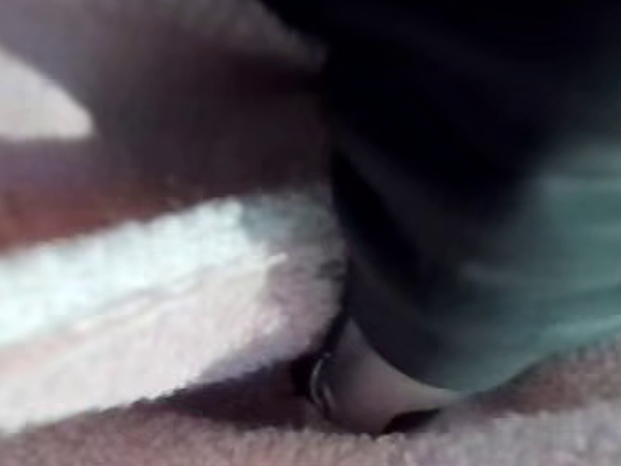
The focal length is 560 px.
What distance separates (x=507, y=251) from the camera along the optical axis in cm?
7.8

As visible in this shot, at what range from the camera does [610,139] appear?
0.212ft

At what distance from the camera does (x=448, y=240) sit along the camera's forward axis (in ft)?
0.261

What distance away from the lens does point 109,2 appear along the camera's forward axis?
0.308 ft

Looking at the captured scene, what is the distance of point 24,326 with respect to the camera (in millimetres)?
87

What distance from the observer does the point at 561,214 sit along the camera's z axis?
2.87 inches

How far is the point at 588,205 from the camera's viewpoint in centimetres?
7.2

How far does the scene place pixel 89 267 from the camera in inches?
3.44
